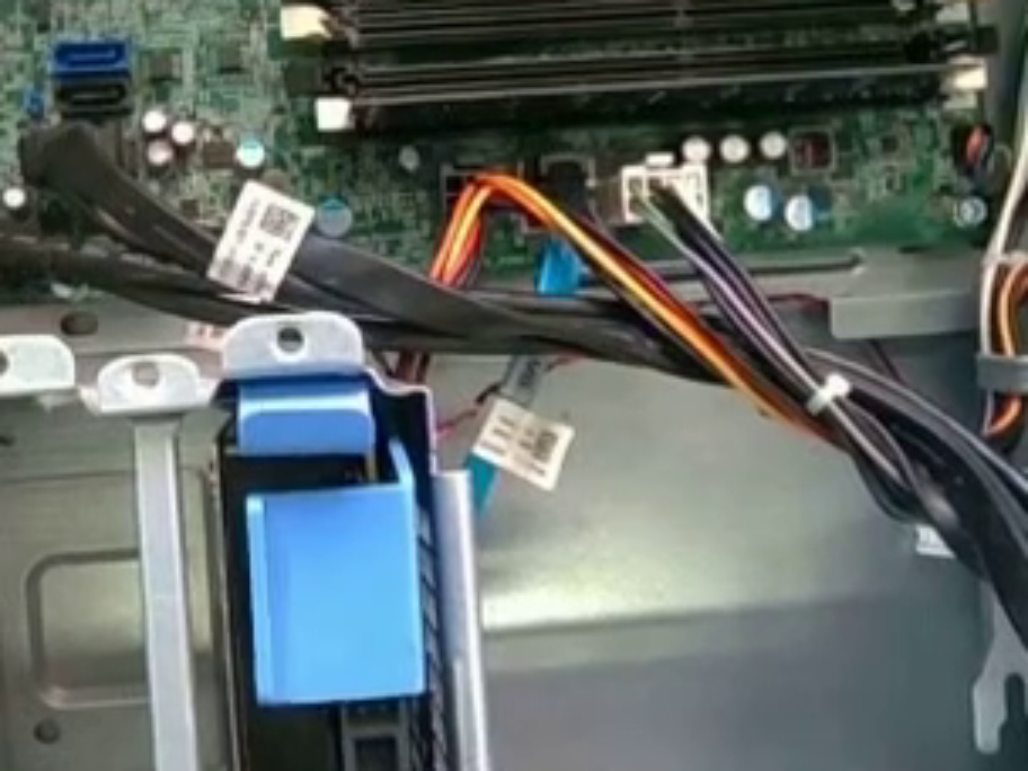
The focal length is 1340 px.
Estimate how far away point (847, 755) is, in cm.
32.8
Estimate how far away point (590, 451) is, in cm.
32.5
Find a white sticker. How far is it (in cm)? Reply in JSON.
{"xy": [265, 224], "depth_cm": 23.3}
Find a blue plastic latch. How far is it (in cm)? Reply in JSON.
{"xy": [333, 556], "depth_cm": 16.5}
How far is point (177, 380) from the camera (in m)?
0.16
